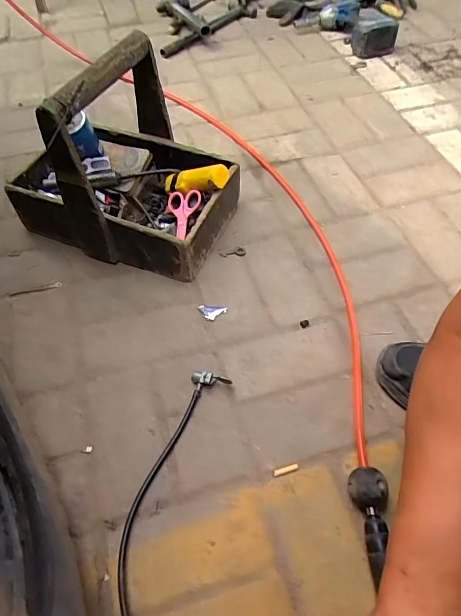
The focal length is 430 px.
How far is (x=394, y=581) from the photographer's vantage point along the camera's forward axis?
0.919 ft

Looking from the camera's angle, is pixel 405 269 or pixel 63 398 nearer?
pixel 63 398

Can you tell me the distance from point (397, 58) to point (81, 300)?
1005mm

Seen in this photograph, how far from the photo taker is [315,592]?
473 mm

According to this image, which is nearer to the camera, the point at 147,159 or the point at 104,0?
the point at 147,159

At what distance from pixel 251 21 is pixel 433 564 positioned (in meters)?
1.498

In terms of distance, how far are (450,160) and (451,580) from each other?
0.876 meters

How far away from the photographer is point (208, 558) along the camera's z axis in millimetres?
493

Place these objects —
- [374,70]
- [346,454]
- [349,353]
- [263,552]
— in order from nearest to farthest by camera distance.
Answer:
[263,552] < [346,454] < [349,353] < [374,70]

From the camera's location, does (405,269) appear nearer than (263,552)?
No

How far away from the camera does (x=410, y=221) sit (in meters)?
0.816

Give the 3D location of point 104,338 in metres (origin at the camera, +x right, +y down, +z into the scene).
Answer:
(-0.195, 0.048, 0.662)

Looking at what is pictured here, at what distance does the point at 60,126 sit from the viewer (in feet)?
1.826

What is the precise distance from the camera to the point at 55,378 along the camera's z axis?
0.618 meters

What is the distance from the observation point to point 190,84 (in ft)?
3.733

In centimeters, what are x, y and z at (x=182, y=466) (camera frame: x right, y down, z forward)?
(-6.2, 20.4, 55.0)

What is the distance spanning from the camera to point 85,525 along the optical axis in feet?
1.681

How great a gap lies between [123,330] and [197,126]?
0.573m

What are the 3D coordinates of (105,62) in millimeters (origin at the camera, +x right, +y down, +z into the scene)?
(-181, -356, 619)

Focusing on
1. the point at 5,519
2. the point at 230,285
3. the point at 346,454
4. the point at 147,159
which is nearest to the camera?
the point at 5,519

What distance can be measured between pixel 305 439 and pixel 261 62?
1.077 metres

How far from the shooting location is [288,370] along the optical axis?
63.9cm

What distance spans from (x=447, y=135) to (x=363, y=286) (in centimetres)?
47.8
